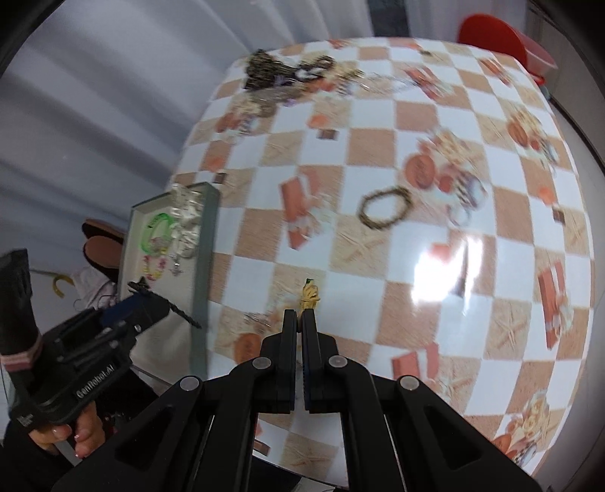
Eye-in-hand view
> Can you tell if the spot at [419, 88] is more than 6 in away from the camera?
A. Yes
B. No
A.
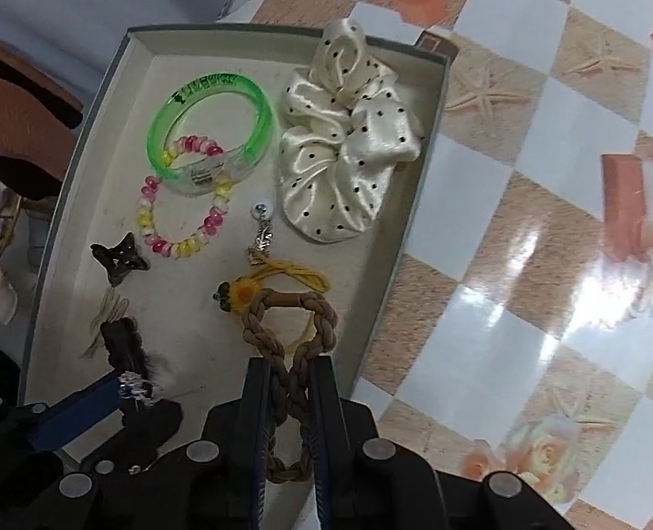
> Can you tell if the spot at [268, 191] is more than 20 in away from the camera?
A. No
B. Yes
A.
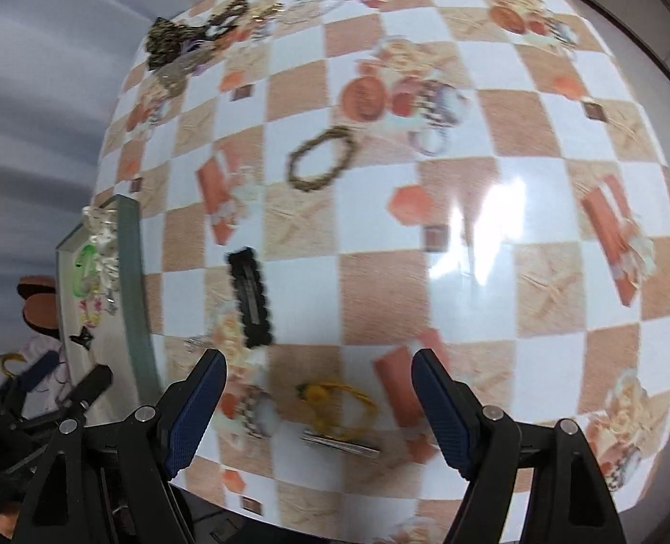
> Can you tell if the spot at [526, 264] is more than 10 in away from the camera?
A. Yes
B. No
B.
